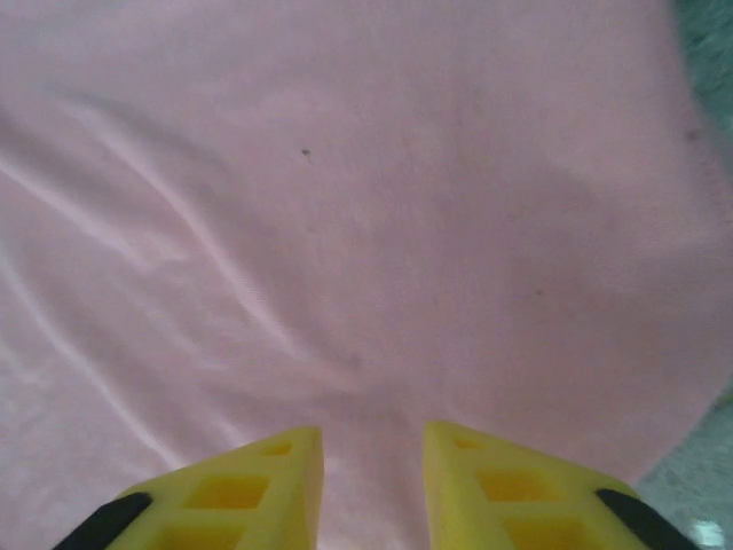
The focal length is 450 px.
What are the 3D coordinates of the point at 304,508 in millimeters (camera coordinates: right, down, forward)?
(-10, 38, 73)

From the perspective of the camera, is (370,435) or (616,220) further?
(370,435)

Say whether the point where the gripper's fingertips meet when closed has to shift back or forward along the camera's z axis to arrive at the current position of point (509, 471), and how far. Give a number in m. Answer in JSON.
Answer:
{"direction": "back", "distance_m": 0.022}

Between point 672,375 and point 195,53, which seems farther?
point 195,53

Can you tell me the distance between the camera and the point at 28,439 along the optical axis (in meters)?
0.215

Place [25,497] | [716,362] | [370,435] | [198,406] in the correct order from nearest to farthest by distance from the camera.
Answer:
[716,362] → [370,435] → [198,406] → [25,497]

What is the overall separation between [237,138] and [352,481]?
0.134 metres

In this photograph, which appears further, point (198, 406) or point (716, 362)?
point (198, 406)

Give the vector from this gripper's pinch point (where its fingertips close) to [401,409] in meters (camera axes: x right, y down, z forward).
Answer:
(0.010, 0.010, 0.059)

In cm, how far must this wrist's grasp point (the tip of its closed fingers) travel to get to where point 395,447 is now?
6.5

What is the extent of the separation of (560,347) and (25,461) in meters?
0.249

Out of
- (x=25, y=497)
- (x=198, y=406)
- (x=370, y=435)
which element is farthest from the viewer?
(x=25, y=497)

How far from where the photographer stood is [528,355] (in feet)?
0.452

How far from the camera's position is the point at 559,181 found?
13.3 centimetres

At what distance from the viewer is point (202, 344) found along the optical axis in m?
0.179

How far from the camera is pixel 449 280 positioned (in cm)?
14.5

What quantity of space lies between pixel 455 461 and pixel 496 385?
74mm

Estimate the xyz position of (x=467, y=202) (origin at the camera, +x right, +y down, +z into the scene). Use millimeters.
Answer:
(32, -23, 142)

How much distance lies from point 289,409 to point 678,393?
0.412 feet

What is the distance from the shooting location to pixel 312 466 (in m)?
0.080

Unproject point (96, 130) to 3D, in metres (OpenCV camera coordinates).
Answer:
(-0.118, -0.063, 0.192)

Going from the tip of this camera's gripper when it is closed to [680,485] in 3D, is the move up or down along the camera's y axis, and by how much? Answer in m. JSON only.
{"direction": "down", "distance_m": 0.024}

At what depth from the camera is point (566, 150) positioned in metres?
0.132

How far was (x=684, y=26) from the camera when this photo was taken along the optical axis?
121 millimetres

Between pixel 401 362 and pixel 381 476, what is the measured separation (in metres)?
0.041

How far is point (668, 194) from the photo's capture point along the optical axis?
4.87 inches

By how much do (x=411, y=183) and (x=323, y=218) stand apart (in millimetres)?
34
